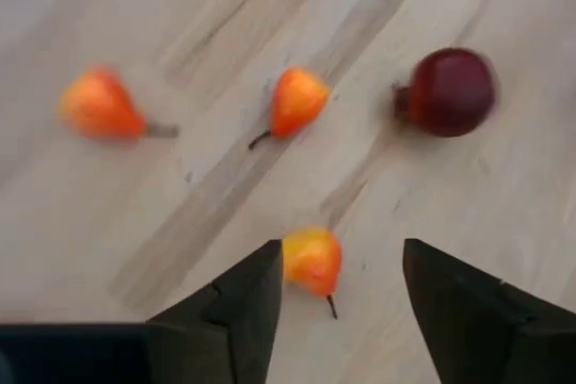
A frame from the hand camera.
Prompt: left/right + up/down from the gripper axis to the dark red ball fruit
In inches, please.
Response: right 2.3 / up 1.5

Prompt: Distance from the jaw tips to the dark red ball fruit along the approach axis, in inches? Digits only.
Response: 3.3

